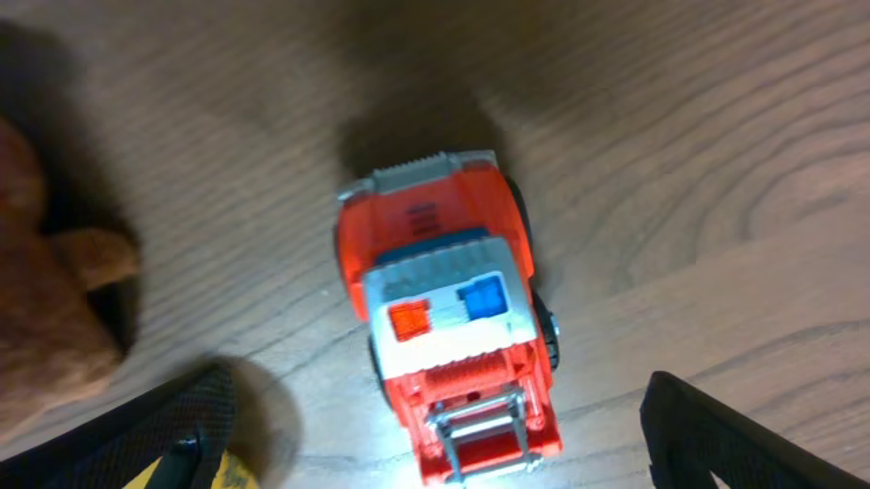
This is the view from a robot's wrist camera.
If the brown teddy bear seen at (59, 348) is towed to the right on screen, is it being pulled toward the red toy truck seen at (432, 246)?
A) yes
B) no
A)

If the brown teddy bear seen at (59, 348) were shoved sideways into the red toy truck seen at (432, 246), which side of the brown teddy bear seen at (59, 348) would take the hit, left or right, as the camera sees it?
A) left
B) right
B)

A curtain is raised over the photo from its bottom edge. Which of the brown teddy bear seen at (59, 348) or the red toy truck seen at (432, 246) gets covered first?
A) the red toy truck
B) the brown teddy bear
B)

